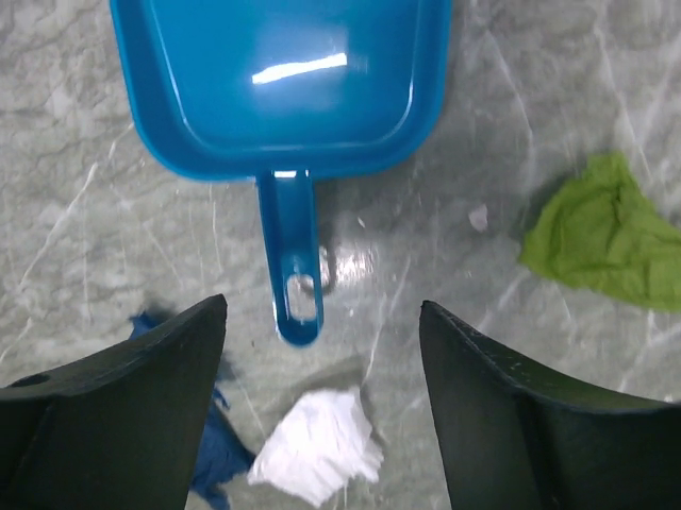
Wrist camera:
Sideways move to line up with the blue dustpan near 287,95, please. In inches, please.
Left: 0.6 inches
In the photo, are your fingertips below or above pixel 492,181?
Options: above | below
below
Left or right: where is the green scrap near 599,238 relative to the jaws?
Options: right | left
right
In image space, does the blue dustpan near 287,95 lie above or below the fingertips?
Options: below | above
above
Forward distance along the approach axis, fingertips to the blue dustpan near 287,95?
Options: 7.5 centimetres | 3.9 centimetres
7.5 centimetres
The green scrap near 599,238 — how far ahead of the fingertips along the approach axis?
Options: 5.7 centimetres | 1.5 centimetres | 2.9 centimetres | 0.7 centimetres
2.9 centimetres
